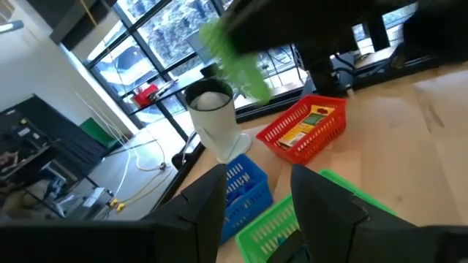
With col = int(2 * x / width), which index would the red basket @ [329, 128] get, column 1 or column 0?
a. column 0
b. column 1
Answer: b.
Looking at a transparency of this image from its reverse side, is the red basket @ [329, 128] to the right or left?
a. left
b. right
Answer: a.
